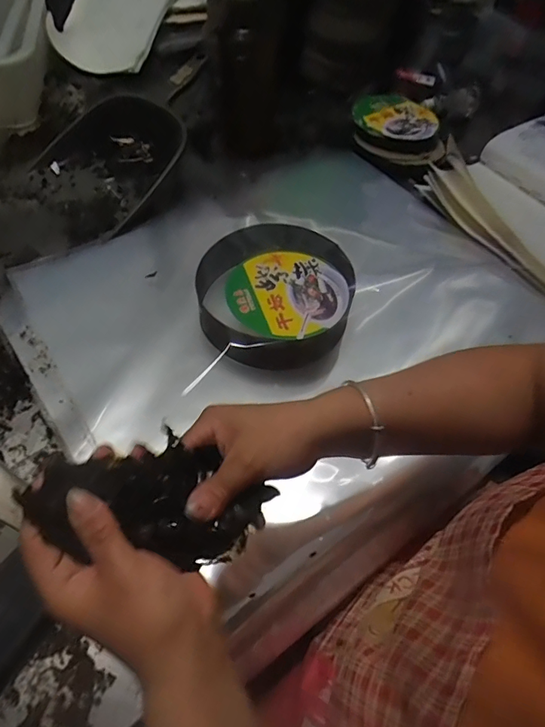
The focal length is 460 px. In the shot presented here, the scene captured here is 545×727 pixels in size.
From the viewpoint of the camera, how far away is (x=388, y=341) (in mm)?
698

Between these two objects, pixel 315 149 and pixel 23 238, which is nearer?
pixel 23 238

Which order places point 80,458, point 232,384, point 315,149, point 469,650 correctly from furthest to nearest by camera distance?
point 315,149 > point 232,384 > point 80,458 > point 469,650

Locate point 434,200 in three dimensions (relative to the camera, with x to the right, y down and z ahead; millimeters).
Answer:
(243, -244, 683)

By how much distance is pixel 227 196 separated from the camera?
0.72 metres

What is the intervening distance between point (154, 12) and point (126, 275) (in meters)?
0.74

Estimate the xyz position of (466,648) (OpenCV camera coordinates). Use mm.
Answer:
(92, 135, 215)

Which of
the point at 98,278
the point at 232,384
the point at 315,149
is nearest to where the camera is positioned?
the point at 232,384

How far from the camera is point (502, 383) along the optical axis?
13.97 inches

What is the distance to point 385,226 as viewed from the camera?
0.75 metres

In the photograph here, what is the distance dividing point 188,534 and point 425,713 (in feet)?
0.50

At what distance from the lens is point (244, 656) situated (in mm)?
418

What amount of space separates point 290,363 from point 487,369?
228 millimetres

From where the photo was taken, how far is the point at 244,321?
1.617 ft

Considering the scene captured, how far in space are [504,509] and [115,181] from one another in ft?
2.29

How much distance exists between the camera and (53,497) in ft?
0.83

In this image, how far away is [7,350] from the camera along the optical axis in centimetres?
53.0

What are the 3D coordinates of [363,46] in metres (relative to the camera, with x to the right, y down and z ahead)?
(0.167, -0.584, 0.839)

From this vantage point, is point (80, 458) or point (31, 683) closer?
point (31, 683)

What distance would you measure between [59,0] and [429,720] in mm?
1679

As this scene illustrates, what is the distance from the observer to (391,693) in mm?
219

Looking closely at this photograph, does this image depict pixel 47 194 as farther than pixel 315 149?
No

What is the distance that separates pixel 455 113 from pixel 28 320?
81.1 centimetres
